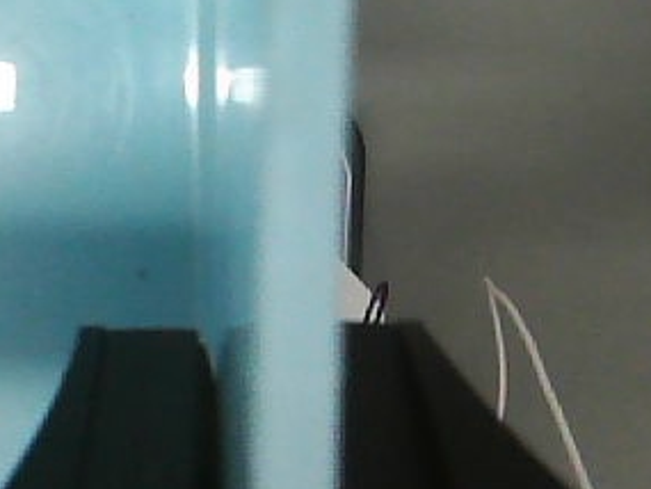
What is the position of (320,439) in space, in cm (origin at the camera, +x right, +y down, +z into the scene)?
(0.0, 1.4, 8.2)

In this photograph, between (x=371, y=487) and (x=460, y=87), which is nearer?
(x=371, y=487)

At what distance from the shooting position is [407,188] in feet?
3.65

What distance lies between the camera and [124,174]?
176 millimetres

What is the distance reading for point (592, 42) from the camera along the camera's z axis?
1.07 meters

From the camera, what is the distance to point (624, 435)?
1207mm

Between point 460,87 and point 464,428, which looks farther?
point 460,87

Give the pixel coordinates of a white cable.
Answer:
[547, 396]

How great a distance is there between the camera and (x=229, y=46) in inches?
6.16

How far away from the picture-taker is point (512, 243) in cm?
109.7

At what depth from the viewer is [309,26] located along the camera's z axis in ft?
0.27

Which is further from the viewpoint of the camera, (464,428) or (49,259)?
(49,259)

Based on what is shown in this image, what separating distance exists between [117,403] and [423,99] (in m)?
0.98

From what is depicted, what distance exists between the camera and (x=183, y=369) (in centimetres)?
10.6

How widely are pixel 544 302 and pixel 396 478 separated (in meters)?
1.05

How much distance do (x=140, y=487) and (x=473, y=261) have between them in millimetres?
1020

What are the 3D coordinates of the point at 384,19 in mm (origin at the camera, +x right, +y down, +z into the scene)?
(58, -215, 1070)
